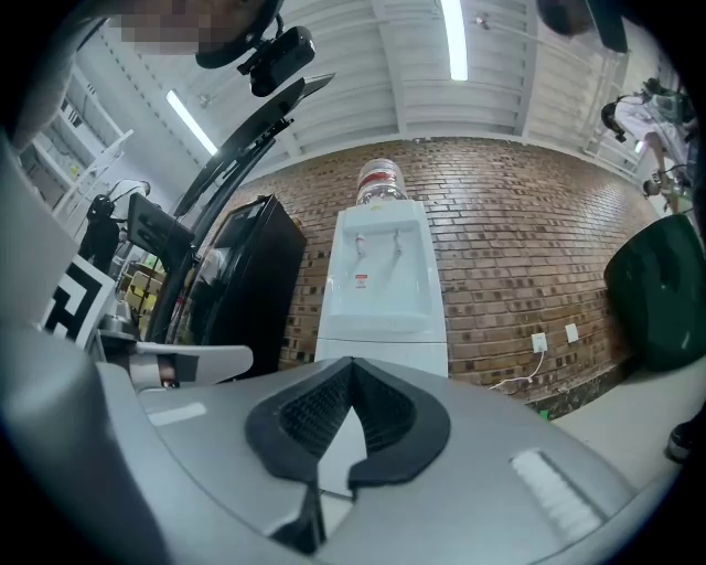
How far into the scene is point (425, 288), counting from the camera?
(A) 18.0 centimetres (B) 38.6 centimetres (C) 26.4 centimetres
B
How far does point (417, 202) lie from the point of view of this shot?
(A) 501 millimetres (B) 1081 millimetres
A
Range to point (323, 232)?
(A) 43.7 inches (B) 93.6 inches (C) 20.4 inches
A
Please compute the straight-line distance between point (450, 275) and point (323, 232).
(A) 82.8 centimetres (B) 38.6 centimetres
A
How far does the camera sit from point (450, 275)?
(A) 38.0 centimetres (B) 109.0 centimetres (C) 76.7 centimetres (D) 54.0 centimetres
C
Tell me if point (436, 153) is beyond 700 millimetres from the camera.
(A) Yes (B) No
A
